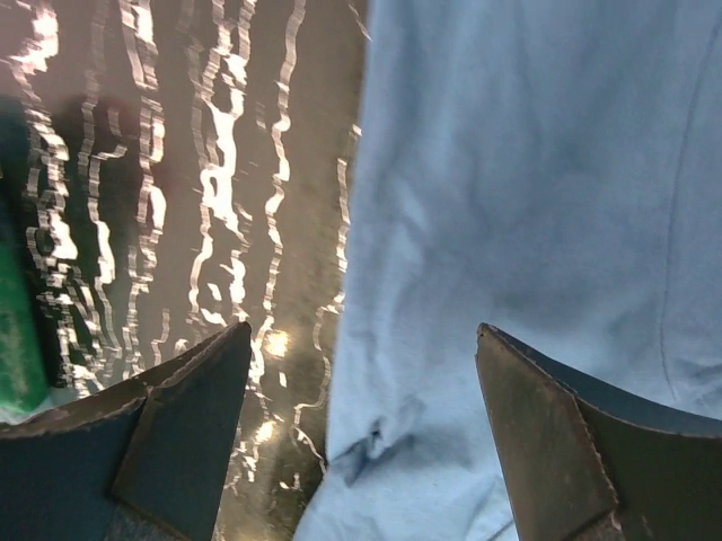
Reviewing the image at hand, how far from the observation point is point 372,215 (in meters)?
0.190

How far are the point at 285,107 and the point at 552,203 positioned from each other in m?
0.126

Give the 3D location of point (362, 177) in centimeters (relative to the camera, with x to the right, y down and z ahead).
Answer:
(-0.1, -4.1, 18.7)

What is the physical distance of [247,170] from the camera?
230mm

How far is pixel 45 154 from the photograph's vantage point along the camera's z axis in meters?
0.316

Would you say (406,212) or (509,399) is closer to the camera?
(509,399)

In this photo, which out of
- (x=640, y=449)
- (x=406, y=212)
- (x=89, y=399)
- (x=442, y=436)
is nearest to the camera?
(x=640, y=449)

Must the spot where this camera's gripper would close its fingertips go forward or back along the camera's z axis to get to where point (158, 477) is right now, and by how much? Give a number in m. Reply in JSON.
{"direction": "back", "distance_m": 0.066}

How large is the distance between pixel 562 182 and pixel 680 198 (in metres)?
0.037

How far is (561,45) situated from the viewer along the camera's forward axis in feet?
0.471

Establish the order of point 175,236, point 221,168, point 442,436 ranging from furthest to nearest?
1. point 175,236
2. point 221,168
3. point 442,436

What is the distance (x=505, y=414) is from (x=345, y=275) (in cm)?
10.7

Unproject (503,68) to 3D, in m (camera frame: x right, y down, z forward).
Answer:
(0.048, -0.071, 0.151)

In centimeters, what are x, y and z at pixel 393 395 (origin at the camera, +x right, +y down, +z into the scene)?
(1.3, 5.8, 21.3)

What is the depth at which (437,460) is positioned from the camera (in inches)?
8.38

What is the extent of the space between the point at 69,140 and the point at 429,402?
0.291m

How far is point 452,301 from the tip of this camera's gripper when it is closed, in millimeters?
53

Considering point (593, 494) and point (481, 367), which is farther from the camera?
point (481, 367)

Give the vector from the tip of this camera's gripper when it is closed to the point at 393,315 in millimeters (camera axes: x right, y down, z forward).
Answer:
(14, -1, 53)

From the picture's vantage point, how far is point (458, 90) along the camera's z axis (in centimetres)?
16.0

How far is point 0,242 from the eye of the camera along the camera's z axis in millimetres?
369

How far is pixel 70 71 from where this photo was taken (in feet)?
0.891

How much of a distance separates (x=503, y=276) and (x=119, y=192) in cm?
25.2

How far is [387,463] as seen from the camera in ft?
0.749

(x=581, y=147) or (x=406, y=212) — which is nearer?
(x=581, y=147)

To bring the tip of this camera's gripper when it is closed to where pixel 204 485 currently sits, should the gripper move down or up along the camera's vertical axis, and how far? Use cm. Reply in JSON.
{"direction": "down", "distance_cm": 3.2}

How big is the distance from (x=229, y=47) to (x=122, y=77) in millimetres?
86
